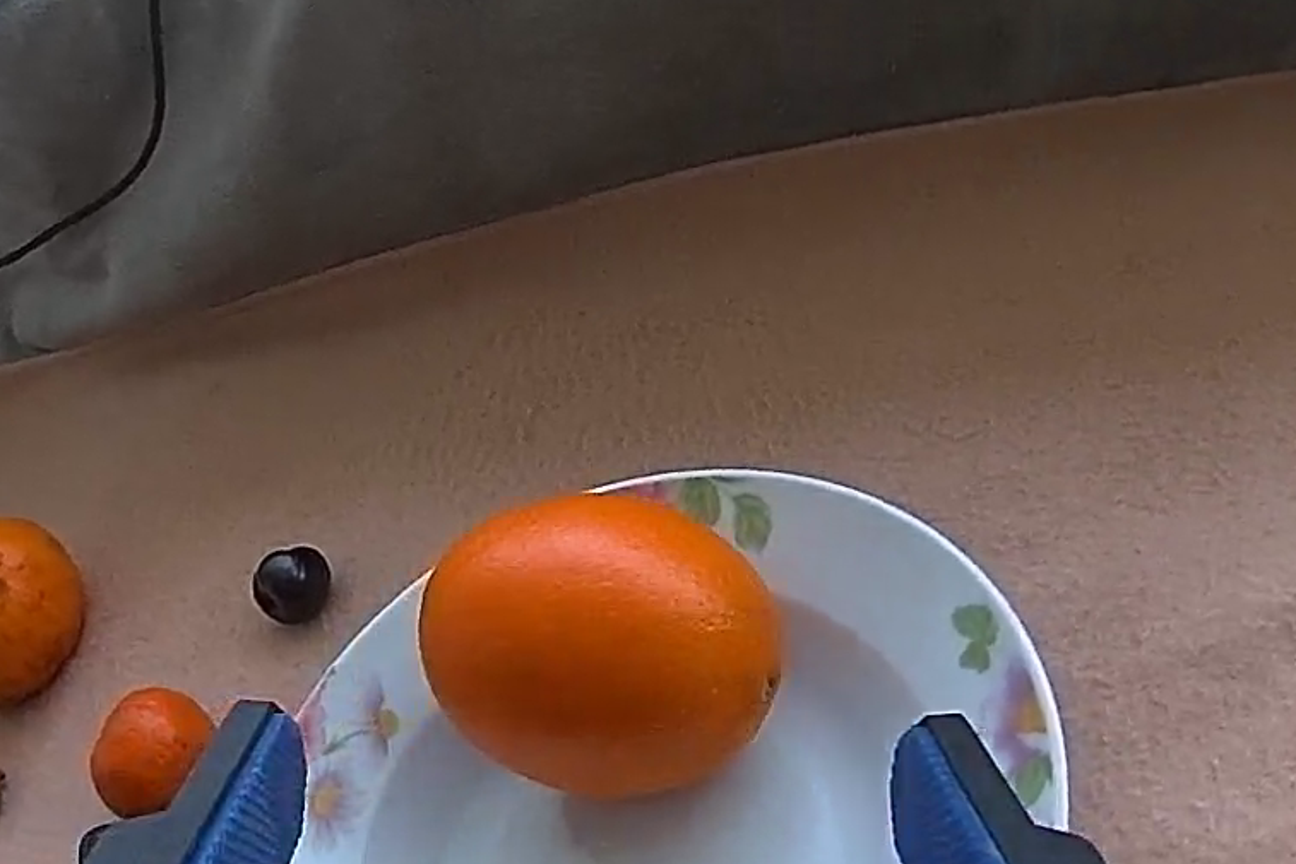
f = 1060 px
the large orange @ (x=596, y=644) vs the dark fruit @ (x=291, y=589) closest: The large orange.
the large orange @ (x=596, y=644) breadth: 75 mm.
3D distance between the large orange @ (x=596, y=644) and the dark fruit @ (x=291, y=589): 143 mm.
